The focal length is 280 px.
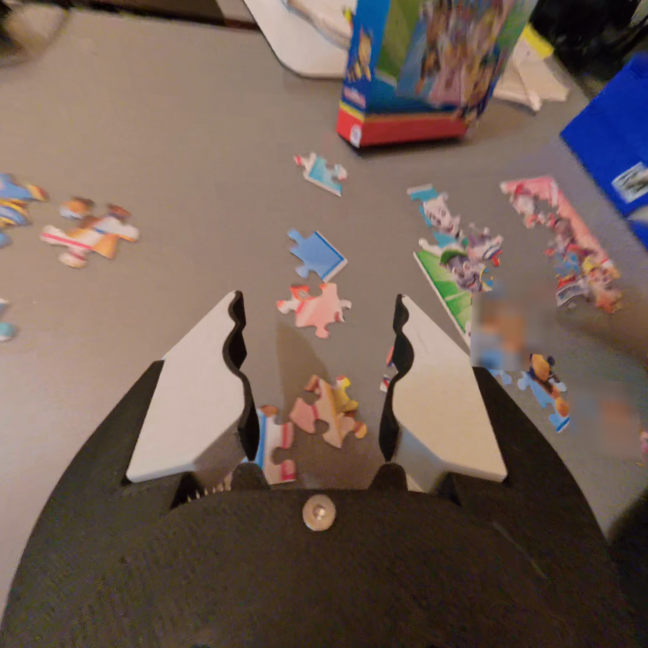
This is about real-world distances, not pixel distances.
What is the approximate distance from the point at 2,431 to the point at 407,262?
28.1 cm

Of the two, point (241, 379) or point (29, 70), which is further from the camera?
point (29, 70)

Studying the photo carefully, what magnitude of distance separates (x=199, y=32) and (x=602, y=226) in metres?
0.55

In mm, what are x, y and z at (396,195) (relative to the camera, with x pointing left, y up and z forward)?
(-73, 131, 280)

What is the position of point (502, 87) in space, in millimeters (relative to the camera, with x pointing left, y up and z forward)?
(-276, 365, 427)

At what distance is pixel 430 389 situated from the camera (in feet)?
0.26

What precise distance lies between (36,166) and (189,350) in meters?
0.20

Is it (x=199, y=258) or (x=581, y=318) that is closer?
(x=199, y=258)

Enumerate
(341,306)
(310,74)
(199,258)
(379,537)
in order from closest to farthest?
(379,537)
(199,258)
(341,306)
(310,74)

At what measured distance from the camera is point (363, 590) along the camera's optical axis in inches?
1.64

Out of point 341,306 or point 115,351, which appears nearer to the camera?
point 115,351

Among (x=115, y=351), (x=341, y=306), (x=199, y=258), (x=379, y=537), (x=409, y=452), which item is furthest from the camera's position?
(x=341, y=306)

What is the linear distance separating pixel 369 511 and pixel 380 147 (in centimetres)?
33.8

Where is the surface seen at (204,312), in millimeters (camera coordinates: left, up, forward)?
(78, 7, 182)

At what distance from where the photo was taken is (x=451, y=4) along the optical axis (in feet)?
0.71

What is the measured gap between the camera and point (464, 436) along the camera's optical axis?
6.8cm

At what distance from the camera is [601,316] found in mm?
318

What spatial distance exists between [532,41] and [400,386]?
0.87m

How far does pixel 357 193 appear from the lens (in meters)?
0.26

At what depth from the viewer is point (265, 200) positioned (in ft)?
0.74

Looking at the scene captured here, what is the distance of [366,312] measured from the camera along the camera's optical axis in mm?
221

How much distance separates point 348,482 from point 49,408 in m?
0.17

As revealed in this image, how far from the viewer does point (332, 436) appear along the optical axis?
18.0 cm
